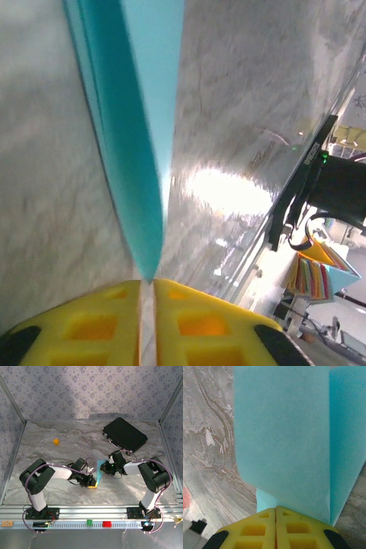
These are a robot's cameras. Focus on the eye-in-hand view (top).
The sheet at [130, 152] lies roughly 4.7 cm from the fingertips.
